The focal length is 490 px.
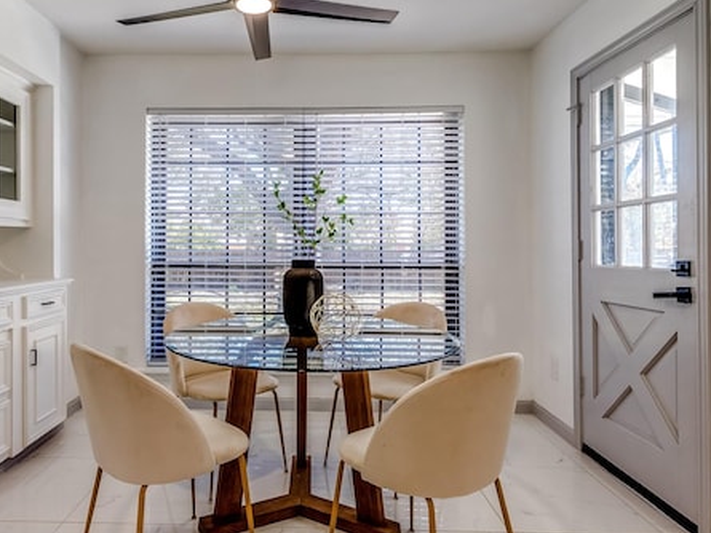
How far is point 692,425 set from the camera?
2.20m

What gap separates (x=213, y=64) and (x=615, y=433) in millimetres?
3318

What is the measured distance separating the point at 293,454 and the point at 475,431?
1.52 metres

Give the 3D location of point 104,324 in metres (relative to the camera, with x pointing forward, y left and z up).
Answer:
(3.36, 1.82, -0.42)

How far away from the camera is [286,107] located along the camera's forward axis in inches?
135

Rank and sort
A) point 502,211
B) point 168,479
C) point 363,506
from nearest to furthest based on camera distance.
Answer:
point 168,479 → point 363,506 → point 502,211

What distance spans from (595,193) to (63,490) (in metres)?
3.14

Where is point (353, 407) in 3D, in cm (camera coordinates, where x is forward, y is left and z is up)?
(199, 2, -56)

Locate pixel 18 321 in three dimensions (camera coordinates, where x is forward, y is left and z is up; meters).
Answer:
(2.34, 1.74, -0.29)

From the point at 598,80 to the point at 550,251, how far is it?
3.43 ft

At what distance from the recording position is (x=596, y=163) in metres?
2.86

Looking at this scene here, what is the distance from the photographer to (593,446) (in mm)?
2917

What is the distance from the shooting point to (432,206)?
361 cm

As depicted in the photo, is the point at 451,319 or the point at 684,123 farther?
the point at 451,319

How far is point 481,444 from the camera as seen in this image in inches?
60.9

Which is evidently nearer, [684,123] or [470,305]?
[684,123]

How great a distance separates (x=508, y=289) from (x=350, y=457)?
223 cm

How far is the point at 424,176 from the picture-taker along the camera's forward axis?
358cm

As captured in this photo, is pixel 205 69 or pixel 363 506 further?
pixel 205 69

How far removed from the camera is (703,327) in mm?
2124

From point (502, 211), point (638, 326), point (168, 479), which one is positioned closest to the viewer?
point (168, 479)

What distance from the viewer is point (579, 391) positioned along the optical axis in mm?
3031

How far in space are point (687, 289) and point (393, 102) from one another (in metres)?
2.10
